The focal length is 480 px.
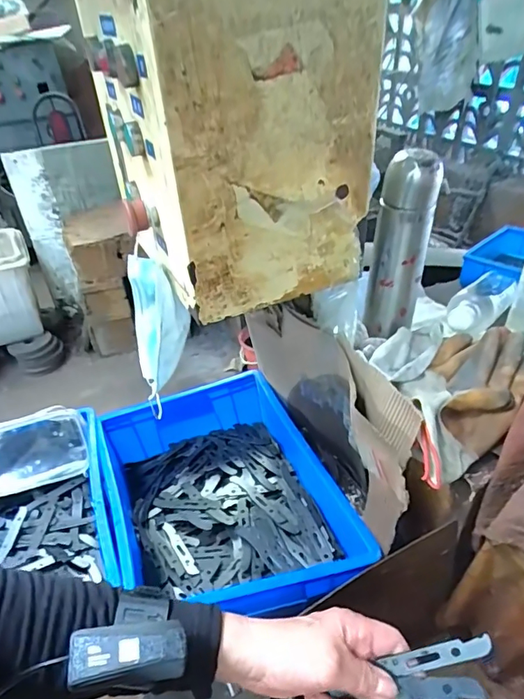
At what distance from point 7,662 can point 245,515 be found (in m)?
0.441

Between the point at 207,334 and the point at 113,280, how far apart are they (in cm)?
48.9

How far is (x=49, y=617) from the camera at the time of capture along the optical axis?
29.4cm

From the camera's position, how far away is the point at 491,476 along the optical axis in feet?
1.572

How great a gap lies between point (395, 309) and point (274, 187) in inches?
10.35

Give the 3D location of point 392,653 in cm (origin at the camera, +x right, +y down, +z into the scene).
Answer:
(10.0, 23.2, 34.2)

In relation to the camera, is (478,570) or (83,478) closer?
(478,570)

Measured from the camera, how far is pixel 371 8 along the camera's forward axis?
0.420 m

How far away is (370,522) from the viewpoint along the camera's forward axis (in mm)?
570

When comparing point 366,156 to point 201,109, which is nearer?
point 201,109

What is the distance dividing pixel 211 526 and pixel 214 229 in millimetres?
440

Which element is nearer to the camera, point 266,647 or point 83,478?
point 266,647

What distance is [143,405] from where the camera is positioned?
816mm

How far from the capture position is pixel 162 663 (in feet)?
0.891

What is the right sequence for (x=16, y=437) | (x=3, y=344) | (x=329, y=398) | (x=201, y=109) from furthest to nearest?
1. (x=3, y=344)
2. (x=16, y=437)
3. (x=329, y=398)
4. (x=201, y=109)

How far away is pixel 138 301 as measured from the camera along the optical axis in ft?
2.013

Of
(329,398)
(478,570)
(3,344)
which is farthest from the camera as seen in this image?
(3,344)

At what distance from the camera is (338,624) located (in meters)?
0.337

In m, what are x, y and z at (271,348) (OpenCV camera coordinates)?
(0.014, 0.002, 0.749)

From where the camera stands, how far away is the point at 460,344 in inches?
22.77

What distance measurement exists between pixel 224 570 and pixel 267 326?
0.350 metres

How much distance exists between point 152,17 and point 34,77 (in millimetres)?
2573

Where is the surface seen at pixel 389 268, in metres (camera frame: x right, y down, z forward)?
(0.160, -0.098, 0.619)
